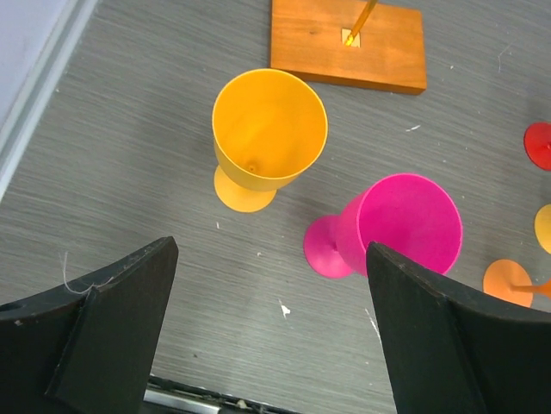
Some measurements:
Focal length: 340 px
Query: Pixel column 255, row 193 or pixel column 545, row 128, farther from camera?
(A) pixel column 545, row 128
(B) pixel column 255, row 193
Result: (A) pixel column 545, row 128
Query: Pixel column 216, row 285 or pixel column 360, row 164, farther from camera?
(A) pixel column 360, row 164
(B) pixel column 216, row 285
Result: (A) pixel column 360, row 164
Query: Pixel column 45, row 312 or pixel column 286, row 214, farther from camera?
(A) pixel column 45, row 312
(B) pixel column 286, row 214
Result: (B) pixel column 286, row 214
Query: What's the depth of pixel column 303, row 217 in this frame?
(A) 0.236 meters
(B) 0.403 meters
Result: (B) 0.403 meters
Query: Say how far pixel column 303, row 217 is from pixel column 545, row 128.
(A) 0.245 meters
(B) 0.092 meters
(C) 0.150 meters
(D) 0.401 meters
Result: (D) 0.401 meters
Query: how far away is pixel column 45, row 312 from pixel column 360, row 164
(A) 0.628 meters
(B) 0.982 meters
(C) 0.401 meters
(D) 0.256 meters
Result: (C) 0.401 meters
